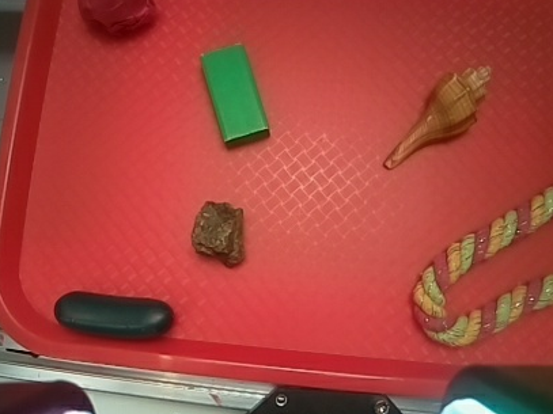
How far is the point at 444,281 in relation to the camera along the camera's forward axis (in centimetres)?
27.0

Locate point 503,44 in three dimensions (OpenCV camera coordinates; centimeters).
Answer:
(15.4, -11.1, 31.0)

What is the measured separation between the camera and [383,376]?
10.11 inches

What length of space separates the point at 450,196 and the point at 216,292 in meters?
0.160

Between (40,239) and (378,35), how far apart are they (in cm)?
26.0

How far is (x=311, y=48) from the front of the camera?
1.005 feet

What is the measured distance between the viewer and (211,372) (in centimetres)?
25.7

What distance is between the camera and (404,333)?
273mm

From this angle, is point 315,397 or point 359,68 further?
point 359,68

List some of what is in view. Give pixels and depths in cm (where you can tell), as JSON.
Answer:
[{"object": "rope", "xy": [510, 308]}, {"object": "seashell", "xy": [442, 118], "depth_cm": 27.9}]

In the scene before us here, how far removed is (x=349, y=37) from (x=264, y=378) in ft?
0.745

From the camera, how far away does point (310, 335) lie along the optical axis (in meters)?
0.272

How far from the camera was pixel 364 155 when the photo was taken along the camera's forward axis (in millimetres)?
293

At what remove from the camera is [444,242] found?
0.284 m

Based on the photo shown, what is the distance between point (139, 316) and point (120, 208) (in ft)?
0.238

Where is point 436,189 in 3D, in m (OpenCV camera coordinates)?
(0.102, -0.011, 0.290)
